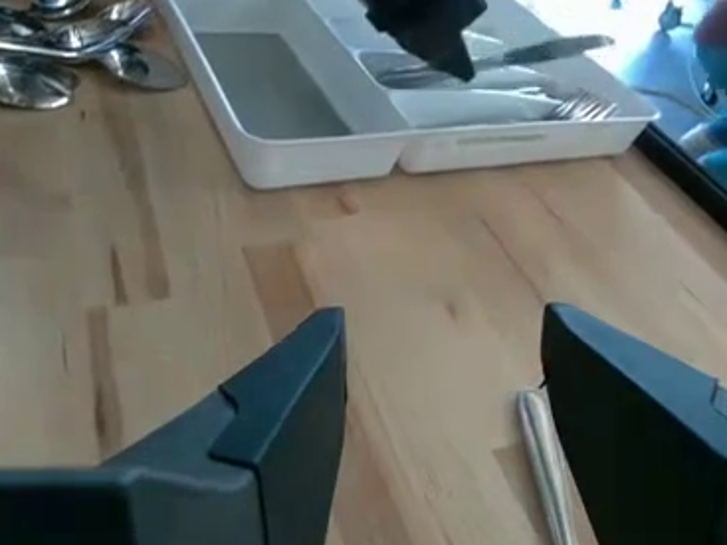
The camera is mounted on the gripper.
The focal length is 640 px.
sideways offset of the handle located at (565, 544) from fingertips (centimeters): right 7
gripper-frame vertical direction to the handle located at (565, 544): down
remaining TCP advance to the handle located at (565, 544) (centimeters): 12
